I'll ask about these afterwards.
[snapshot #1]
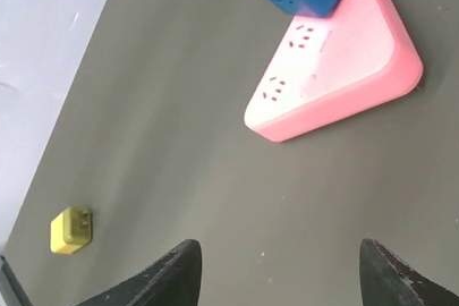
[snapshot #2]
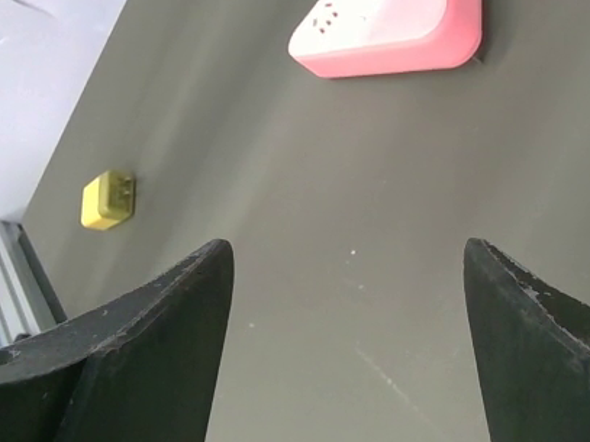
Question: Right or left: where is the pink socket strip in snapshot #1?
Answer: Right.

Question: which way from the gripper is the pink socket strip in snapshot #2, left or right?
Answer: Right.

